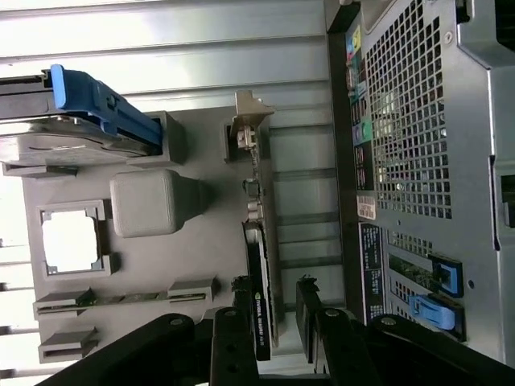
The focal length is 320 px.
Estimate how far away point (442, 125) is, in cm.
14.5
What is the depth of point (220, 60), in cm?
28.0
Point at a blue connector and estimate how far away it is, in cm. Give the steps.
Location: (424, 309)
Opposite edges: (409, 301), (454, 321)
Size in pixels = √((454 − 409)² + (321 − 301)²) = 49 px
Physical size ≈ 2.3 cm
Distance = focal length × physical size / size in pixels = 320 × 2.3 / 49 = 15.0 cm
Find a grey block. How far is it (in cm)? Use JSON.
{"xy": [74, 345], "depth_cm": 25.3}
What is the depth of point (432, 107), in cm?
15.3
